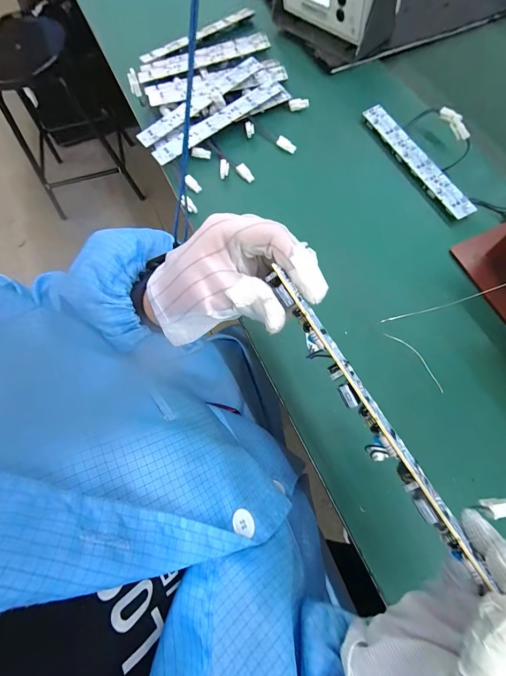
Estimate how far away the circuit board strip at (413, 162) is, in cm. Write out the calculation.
Opposite edges: (368, 109), (468, 216)
Actual size ≈ 17.9 cm
Size in pixels = sqrt((468 - 368)^2 + (216 - 109)^2) = 146 px
Focal length ≈ 310 px
Distance from the camera = focal length * actual size / size in pixels = 310 * 17.9 / 146 = 38.0 cm
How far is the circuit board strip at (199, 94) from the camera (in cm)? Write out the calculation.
Opposite edges: (139, 141), (254, 59)
Actual size ≈ 18.7 cm
Size in pixels = sqrt((254 - 139)^2 + (141 - 59)^2) = 141 px
Distance from the camera = focal length * actual size / size in pixels = 310 * 18.7 / 141 = 41.1 cm
